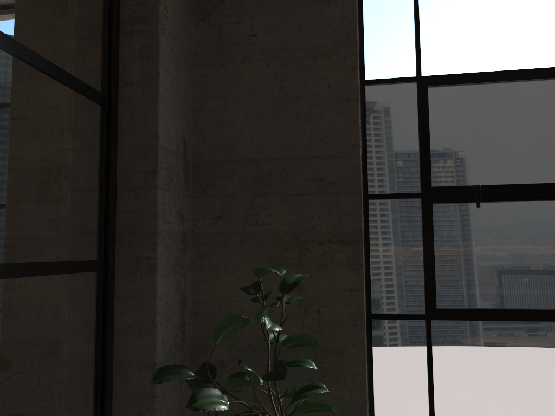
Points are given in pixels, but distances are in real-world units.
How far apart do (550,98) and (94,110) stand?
223cm

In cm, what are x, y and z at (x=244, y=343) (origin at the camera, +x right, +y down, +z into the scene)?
(-17, 71, 253)

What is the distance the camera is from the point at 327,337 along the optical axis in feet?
8.07

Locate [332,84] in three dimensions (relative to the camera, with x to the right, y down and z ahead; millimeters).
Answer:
(294, -659, 2569)

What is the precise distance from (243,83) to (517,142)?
1.47 metres

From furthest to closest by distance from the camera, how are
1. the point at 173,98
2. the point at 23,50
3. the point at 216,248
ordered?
the point at 216,248
the point at 173,98
the point at 23,50

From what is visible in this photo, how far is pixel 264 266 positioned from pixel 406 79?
125cm

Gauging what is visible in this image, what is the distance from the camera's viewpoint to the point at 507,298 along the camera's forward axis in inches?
94.5

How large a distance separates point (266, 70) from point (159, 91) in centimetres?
66

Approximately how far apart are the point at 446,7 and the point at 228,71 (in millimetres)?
1223

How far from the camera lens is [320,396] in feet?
8.00

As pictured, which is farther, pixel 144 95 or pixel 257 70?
pixel 257 70

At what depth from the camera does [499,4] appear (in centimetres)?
253

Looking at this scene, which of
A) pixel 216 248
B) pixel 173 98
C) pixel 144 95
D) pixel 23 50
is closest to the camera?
pixel 23 50

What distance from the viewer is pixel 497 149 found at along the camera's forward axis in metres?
2.47

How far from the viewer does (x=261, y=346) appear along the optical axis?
2509mm

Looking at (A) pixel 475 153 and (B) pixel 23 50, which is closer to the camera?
(B) pixel 23 50

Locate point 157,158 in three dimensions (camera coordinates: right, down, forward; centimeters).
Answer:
(-56, -23, 223)

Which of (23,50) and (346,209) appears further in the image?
(346,209)

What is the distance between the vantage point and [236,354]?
253 cm

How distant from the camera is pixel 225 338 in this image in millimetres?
1915

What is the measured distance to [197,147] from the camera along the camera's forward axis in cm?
266

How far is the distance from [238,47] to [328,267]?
1.31 metres
